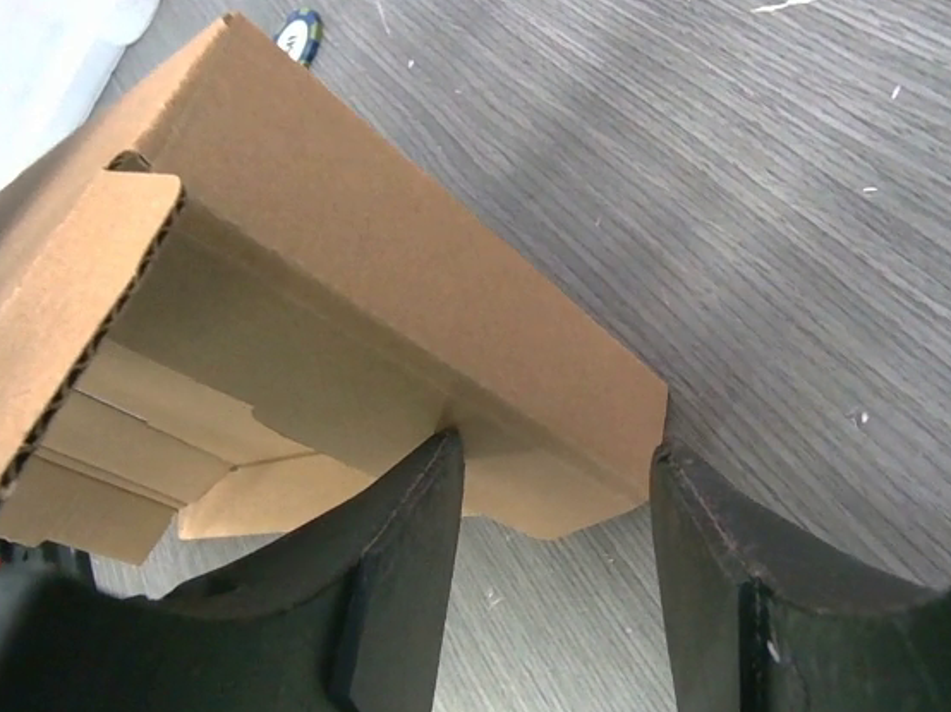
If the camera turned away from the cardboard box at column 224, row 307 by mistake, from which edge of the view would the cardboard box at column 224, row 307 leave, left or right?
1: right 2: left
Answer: 2
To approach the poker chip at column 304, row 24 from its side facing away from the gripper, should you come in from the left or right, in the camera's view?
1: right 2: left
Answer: 2
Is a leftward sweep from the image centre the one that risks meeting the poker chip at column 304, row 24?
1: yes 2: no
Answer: 1
